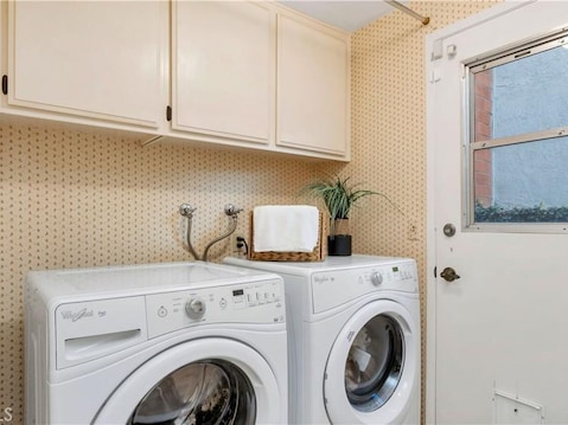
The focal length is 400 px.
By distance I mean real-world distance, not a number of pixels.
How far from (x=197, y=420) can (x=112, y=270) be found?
0.67 m

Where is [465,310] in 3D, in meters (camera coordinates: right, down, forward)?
(0.80, 0.43, 1.70)

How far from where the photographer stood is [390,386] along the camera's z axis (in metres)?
1.75

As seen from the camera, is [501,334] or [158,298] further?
[501,334]

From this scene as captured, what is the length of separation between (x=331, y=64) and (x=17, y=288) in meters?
1.83

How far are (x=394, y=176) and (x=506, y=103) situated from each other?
2.09 ft

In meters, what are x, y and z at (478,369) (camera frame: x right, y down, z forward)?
(0.83, 0.68, 1.65)

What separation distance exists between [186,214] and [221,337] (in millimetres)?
944

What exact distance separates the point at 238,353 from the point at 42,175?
3.75ft

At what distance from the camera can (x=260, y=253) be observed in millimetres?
1861

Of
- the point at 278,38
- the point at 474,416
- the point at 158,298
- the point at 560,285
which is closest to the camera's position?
the point at 158,298

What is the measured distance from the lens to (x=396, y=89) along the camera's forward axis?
6.79 ft

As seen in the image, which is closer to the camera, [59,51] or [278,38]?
[59,51]

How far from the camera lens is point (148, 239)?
6.41 ft

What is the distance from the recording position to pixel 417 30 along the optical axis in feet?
6.45

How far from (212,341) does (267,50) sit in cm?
142

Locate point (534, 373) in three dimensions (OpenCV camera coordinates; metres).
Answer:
(0.97, 0.63, 1.48)

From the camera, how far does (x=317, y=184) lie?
8.08 ft

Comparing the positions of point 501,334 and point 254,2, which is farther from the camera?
point 254,2

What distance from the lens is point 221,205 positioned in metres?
2.18

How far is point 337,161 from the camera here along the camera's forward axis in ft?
7.88

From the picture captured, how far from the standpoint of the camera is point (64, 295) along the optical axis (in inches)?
41.2

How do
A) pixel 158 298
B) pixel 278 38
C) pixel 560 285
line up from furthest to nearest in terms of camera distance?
pixel 278 38 → pixel 560 285 → pixel 158 298
